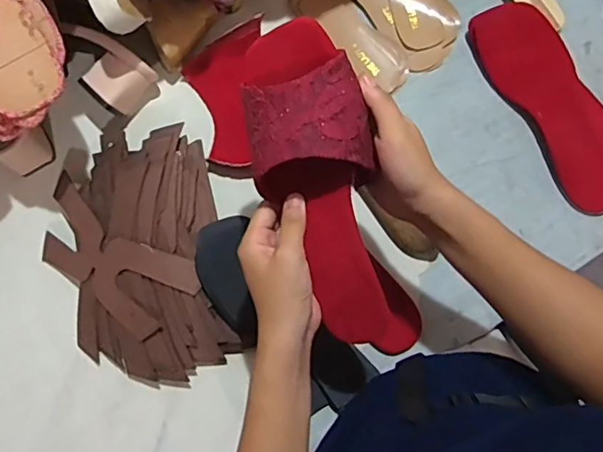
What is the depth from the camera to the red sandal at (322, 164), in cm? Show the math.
Edges: (301, 17), (385, 354)
True size across the line of sight ~ 26.2 cm
Apparent size = sqrt((385 - 301)**2 + (354 - 17)**2) = 347 px
Focal length ~ 550 px
Depth = focal length * true size / apparent size = 550 * 26.2 / 347 = 41.5 cm
